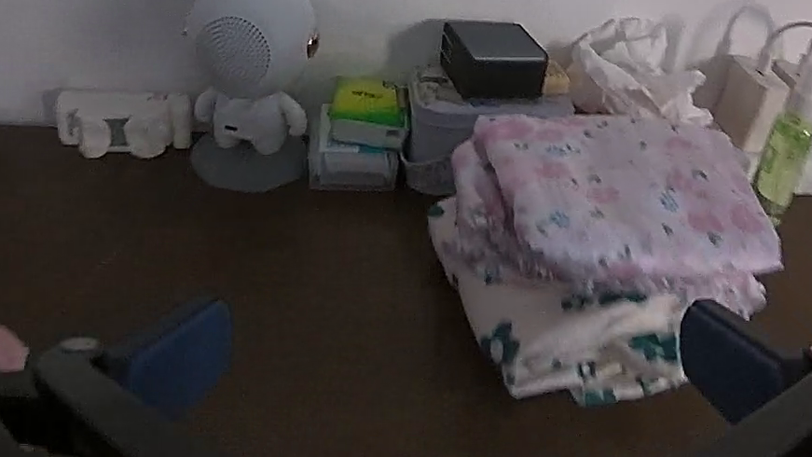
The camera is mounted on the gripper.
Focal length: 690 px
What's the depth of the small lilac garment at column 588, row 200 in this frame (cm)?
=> 31.4 centimeters
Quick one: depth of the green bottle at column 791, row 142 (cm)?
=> 44.2 centimeters
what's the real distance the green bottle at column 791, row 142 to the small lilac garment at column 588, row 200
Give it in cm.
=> 21.5 centimeters
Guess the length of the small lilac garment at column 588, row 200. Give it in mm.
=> 161 millimeters
